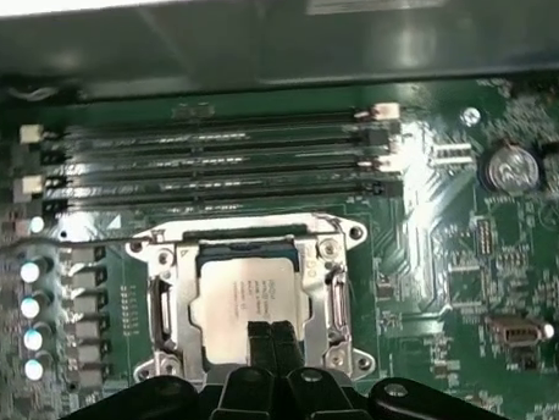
lens-to-cpu cover at 335,304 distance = 20 cm
depth to the round coin battery at 512,169 = 20 cm
point-to-point distance the round coin battery at 512,169–the cpu cover at 335,304 = 9 cm
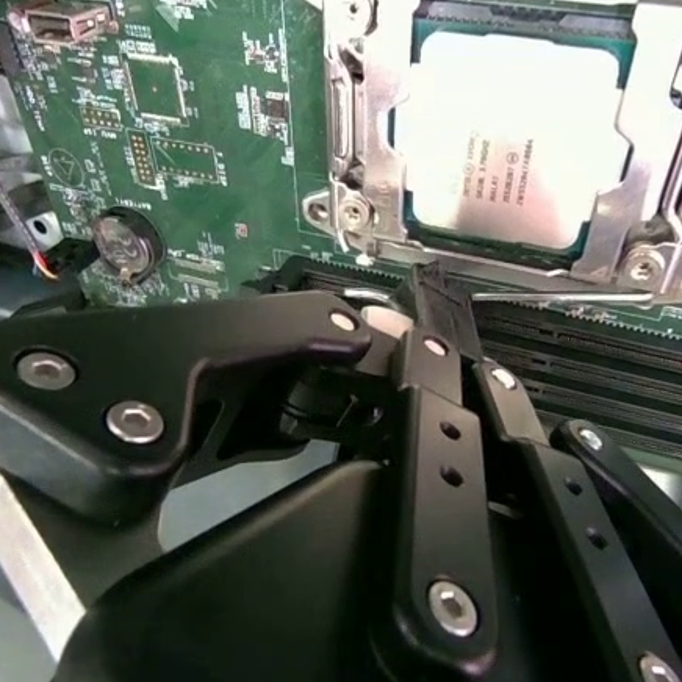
lens-to-thin metal locking lever at 573,294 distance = 15 cm
depth to the cpu cover at 352,139 = 14 cm
point-to-point distance the coin battery at 125,244–the cpu cover at 352,139 = 9 cm
